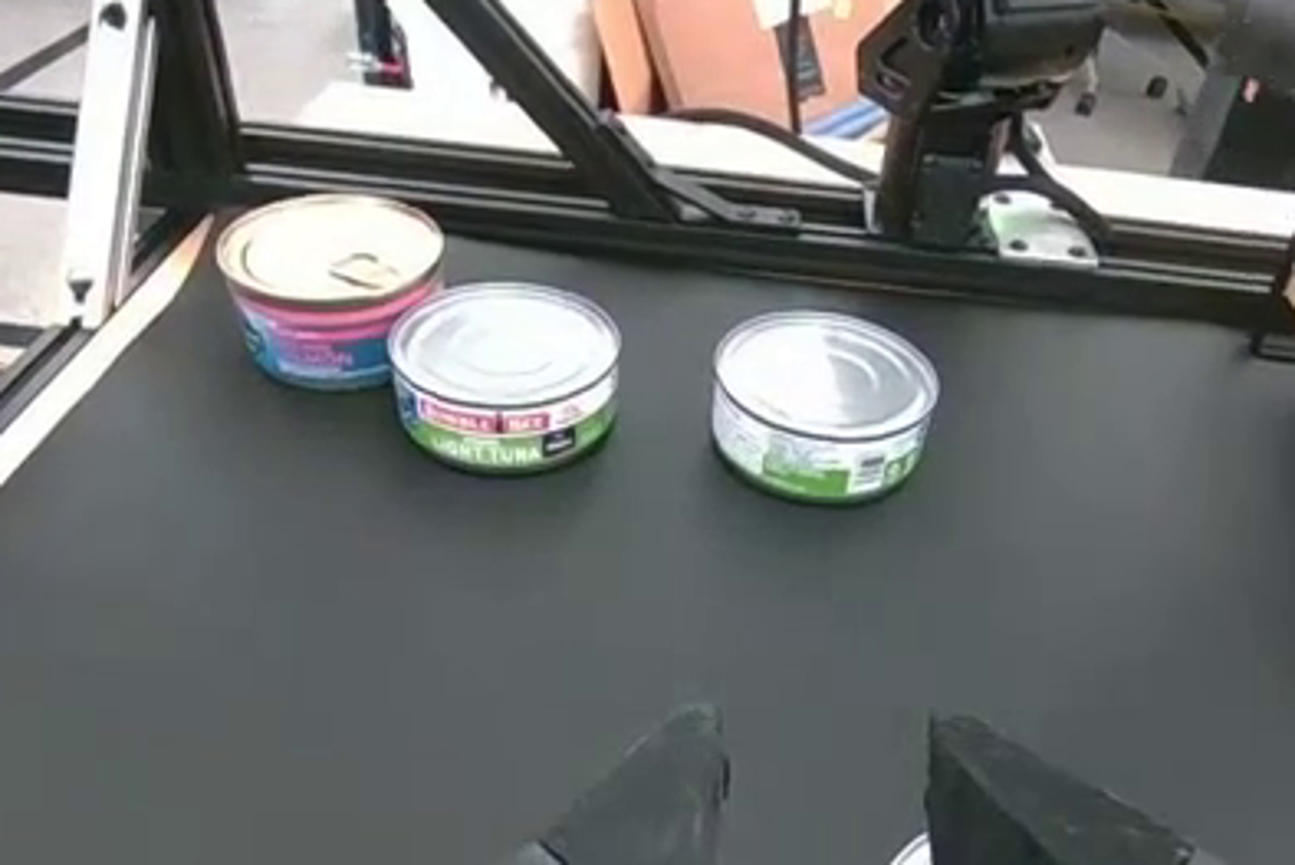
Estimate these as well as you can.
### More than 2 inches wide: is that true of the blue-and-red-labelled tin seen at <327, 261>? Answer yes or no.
yes

